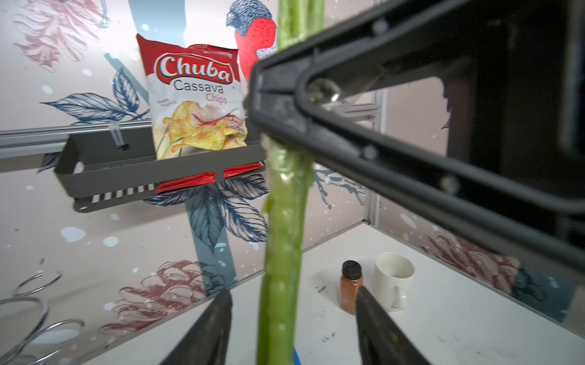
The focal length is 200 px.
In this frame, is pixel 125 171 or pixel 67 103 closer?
pixel 125 171

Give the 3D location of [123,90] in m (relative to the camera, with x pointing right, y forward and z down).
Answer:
(-0.326, 0.398, -0.160)

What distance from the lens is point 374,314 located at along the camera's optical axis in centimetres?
7.4

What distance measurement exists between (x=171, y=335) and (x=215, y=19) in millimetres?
660

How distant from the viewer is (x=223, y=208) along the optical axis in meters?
0.557

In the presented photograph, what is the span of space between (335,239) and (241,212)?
1.160ft

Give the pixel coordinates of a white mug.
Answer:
(394, 277)

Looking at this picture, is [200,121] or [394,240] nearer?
[200,121]

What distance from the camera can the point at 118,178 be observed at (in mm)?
287

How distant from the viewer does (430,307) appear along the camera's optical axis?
0.476m

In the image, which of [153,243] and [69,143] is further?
[153,243]

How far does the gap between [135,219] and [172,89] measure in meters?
0.286

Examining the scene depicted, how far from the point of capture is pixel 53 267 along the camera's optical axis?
396 millimetres

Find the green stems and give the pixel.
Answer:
(281, 246)

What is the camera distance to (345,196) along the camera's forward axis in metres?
0.792

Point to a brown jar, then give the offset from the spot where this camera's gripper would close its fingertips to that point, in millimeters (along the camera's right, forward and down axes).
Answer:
[350, 286], offset (129, 351, 169)

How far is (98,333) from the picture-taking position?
1.492 feet

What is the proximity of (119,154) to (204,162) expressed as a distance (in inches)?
6.85

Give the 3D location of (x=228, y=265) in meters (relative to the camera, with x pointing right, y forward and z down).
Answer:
(-0.182, 0.593, 0.236)

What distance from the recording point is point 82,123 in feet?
1.237
